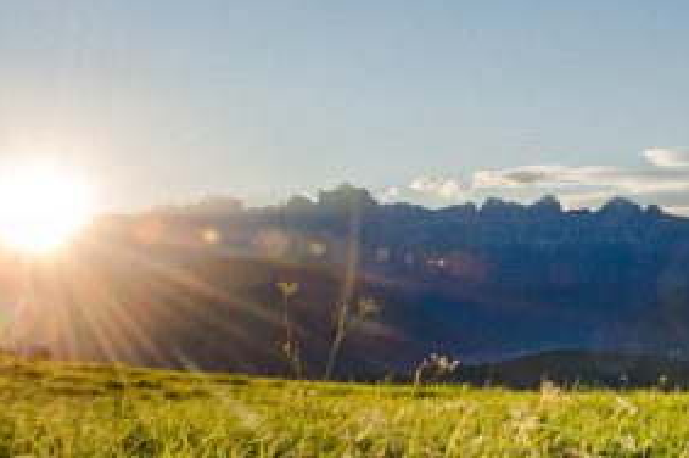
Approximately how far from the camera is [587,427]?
7585 millimetres

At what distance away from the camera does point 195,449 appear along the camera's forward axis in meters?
5.37

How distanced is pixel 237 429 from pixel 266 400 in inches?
196

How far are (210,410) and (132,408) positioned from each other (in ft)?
5.05

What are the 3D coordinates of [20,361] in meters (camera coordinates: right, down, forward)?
(-8.13, 3.44, 27.78)

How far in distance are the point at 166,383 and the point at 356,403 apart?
1221cm

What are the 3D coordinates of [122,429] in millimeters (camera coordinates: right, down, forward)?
(-1212, 1131, 5967)

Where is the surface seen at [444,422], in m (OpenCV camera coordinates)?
(0.63, 1.21, 6.35)

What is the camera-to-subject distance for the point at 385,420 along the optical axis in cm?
608

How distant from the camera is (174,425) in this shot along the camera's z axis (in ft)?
20.7

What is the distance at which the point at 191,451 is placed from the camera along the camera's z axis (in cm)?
486

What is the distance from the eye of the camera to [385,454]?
16.9 feet

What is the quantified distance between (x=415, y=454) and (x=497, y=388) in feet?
37.7

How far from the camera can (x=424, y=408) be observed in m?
7.81

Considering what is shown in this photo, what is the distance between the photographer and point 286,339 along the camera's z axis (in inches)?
255

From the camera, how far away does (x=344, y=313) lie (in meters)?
6.77

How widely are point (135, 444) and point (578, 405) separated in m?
5.83

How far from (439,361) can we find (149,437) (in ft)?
8.97
